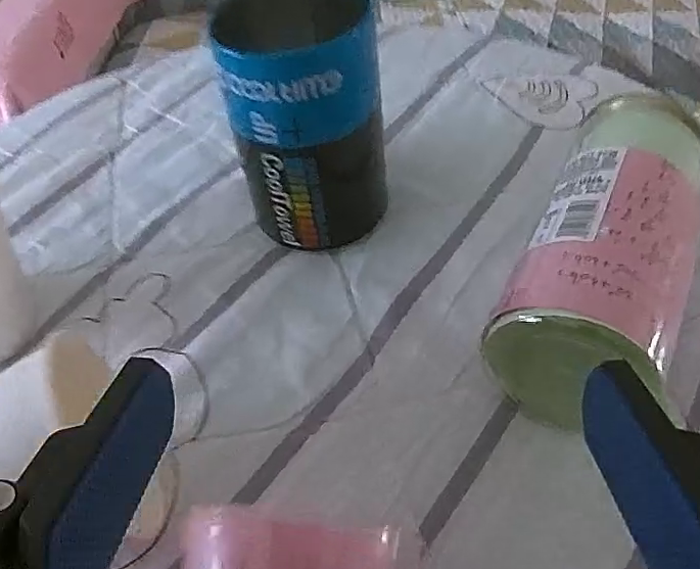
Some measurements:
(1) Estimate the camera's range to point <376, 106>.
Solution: Around 24.2 cm.
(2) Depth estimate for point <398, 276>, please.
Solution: About 27.2 cm from the camera.
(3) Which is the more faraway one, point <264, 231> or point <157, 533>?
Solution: Point <264, 231> is further away.
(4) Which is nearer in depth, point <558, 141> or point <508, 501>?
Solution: Point <508, 501> is nearer.
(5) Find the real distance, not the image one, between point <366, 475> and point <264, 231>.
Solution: It comes to 12.8 cm.
